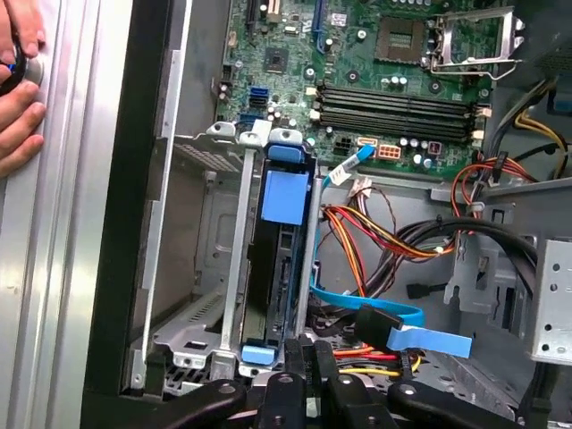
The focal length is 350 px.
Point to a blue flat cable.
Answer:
(433, 340)

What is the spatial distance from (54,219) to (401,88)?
0.361m

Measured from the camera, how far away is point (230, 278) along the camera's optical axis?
0.188 m

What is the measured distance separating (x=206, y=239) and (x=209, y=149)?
0.451 ft

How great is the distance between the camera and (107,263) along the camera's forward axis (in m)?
0.171

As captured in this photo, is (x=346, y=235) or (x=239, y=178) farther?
(x=239, y=178)

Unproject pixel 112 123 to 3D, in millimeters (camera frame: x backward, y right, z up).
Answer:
(-352, -174, 96)

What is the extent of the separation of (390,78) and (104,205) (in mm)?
301

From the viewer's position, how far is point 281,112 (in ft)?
1.058

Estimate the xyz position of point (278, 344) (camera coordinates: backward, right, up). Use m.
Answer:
(-0.188, -0.004, -0.067)

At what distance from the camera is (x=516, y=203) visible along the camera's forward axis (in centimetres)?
25.8

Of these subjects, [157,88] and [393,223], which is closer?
[157,88]

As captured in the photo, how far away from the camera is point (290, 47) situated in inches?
12.71

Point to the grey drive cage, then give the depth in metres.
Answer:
[193,267], 0.323 metres

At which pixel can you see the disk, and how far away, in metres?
(269, 286), 0.187 metres

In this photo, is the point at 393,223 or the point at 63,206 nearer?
the point at 393,223

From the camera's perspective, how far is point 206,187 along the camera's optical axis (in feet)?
1.107

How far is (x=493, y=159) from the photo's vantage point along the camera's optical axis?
0.947 feet

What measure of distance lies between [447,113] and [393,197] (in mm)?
86

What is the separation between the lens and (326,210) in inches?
11.53
